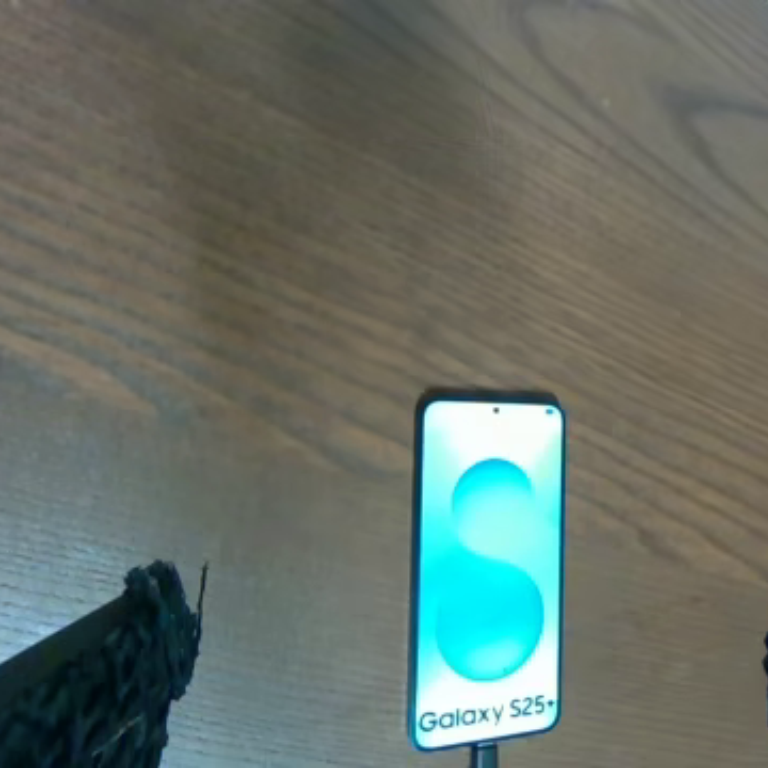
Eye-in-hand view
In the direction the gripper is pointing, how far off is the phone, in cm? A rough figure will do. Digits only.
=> 18
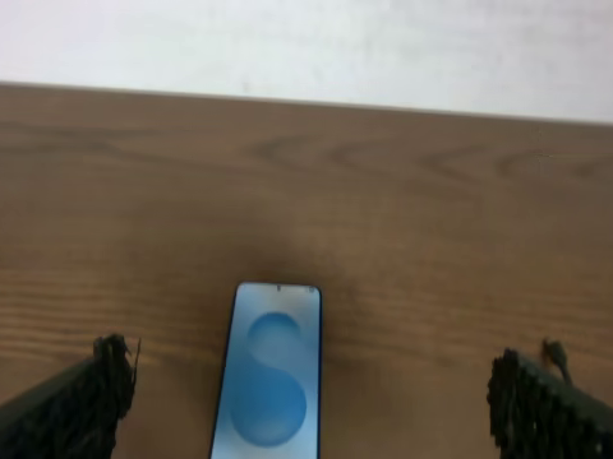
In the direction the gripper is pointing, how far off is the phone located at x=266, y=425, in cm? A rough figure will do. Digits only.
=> 13
